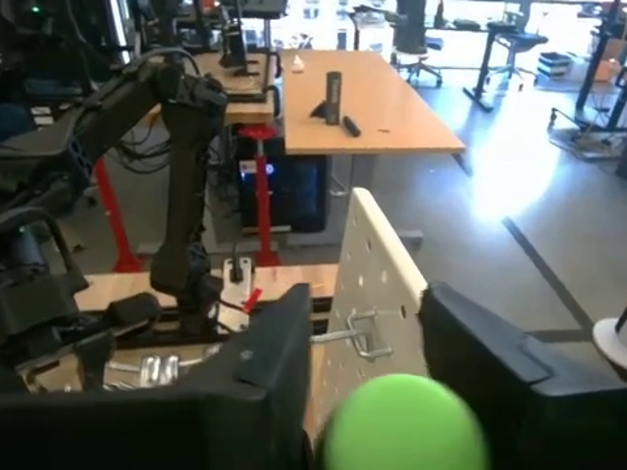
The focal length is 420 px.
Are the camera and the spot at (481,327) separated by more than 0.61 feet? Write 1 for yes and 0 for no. 0
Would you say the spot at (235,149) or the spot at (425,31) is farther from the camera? the spot at (425,31)
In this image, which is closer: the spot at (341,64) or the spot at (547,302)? the spot at (547,302)
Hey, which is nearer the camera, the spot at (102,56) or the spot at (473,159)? the spot at (102,56)
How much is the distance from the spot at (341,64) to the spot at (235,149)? 3.4 feet
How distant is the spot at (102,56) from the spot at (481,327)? 7.4 feet
